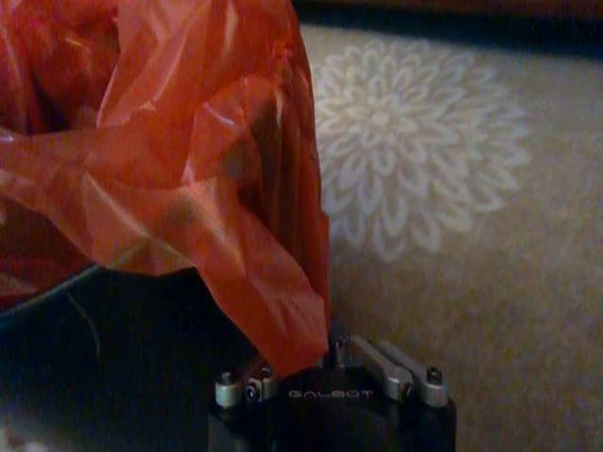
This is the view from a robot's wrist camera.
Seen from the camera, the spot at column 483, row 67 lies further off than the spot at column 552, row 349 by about 25.5 cm.
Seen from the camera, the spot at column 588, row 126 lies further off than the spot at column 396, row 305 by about 8.6 cm.
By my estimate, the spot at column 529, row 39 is 57.7 cm from the camera.
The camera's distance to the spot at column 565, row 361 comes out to 29.7 cm.
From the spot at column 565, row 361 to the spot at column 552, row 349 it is 1.2 cm.
